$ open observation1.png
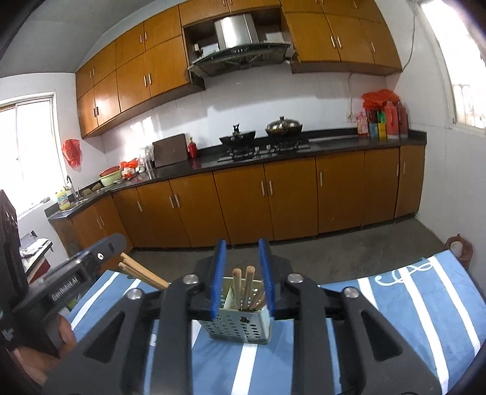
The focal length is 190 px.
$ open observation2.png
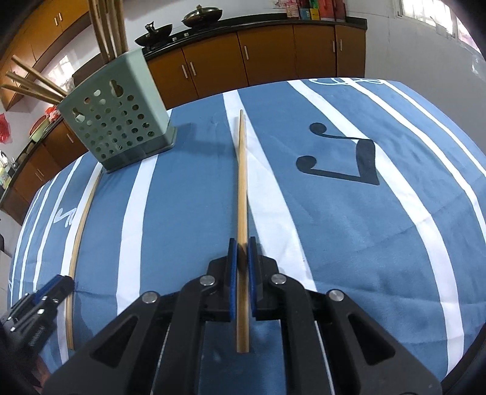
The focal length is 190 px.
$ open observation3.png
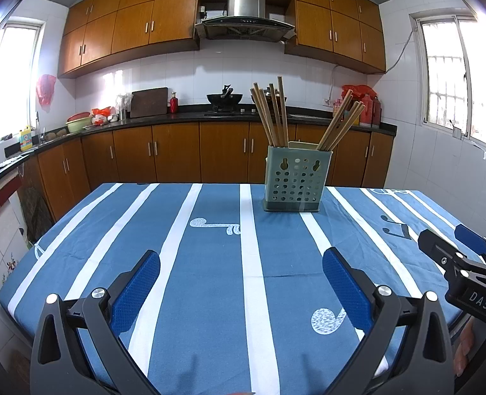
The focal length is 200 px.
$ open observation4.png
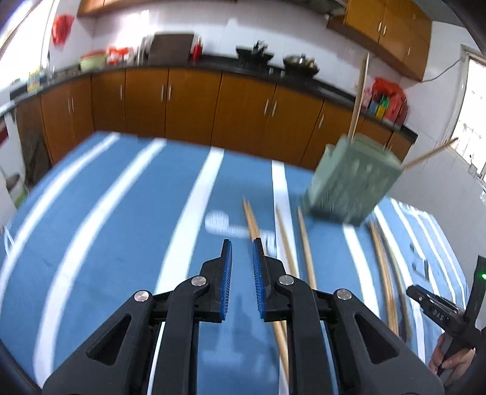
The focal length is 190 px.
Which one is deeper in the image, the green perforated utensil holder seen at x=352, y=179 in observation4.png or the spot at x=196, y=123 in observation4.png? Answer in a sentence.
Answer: Of the spot at x=196, y=123 in observation4.png and the green perforated utensil holder seen at x=352, y=179 in observation4.png, the camera is farther from the spot at x=196, y=123 in observation4.png.
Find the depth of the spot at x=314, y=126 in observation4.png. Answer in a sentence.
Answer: The camera sees the spot at x=314, y=126 in observation4.png at a depth of 1.31m.
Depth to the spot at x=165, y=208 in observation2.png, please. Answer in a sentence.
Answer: From where the picture was taken, the spot at x=165, y=208 in observation2.png is about 0.17m away.
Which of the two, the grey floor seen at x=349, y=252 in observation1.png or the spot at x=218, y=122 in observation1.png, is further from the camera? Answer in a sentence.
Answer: Between the grey floor seen at x=349, y=252 in observation1.png and the spot at x=218, y=122 in observation1.png, the greater distance from the camera belongs to the spot at x=218, y=122 in observation1.png.
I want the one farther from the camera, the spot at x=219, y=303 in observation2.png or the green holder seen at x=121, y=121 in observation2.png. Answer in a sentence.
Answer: As for the spot at x=219, y=303 in observation2.png and the green holder seen at x=121, y=121 in observation2.png, the farther away is the green holder seen at x=121, y=121 in observation2.png.
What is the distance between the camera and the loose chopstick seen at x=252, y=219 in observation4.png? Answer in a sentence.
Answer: The loose chopstick seen at x=252, y=219 in observation4.png appears at a camera distance of 0.27m.
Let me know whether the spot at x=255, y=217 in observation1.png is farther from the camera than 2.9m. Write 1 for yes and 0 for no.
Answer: 0
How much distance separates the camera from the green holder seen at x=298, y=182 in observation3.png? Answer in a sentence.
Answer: The camera depth at the green holder seen at x=298, y=182 in observation3.png is 0.40m.
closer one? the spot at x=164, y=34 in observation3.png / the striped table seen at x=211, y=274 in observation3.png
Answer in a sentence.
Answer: Looking at the spot at x=164, y=34 in observation3.png and the striped table seen at x=211, y=274 in observation3.png, what sits nearer the lens is the striped table seen at x=211, y=274 in observation3.png.
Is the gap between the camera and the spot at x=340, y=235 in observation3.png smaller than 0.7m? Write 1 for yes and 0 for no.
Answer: 1
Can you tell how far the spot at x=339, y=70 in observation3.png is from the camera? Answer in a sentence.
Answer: The spot at x=339, y=70 in observation3.png lies at roughly 1.72m from the camera.
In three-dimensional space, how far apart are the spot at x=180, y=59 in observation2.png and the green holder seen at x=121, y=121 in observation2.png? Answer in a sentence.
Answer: The distance of the spot at x=180, y=59 in observation2.png from the green holder seen at x=121, y=121 in observation2.png is about 1.15m.
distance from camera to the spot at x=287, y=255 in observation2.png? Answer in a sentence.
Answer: The range from the camera to the spot at x=287, y=255 in observation2.png is 0.12m.
